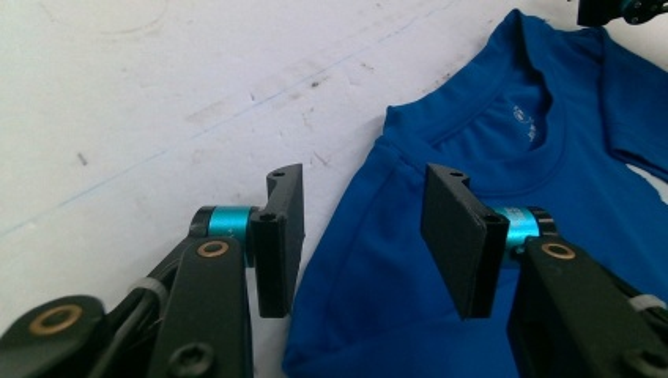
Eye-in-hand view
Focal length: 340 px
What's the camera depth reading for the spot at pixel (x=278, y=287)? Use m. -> 0.078 m
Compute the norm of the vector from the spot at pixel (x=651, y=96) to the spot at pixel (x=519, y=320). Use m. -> 0.239 m
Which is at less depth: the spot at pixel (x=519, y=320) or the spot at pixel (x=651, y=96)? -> the spot at pixel (x=519, y=320)
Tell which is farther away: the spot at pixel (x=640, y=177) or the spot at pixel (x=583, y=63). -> the spot at pixel (x=583, y=63)
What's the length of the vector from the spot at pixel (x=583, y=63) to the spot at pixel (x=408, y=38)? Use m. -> 0.120 m
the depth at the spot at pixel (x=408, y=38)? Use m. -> 0.194 m
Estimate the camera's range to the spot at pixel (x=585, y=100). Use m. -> 0.203 m
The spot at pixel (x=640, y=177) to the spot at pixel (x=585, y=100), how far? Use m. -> 0.054 m
